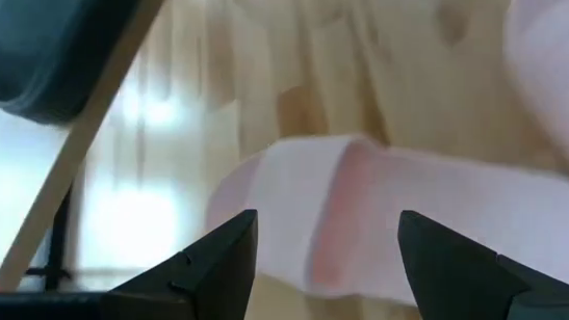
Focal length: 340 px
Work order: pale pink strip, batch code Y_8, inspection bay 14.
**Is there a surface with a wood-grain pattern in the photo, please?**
Yes, there is a wood-grain surface in view.

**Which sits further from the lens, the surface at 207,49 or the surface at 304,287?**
the surface at 207,49

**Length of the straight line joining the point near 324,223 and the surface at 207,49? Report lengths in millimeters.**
around 250 mm

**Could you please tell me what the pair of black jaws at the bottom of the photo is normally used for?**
gripping and picking up objects

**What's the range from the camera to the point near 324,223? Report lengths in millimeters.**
around 253 mm

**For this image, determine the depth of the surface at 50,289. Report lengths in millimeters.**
around 402 mm

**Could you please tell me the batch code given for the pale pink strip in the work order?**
The batch code for the pale pink strip is Y_8.

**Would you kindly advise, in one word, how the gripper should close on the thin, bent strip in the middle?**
Gently

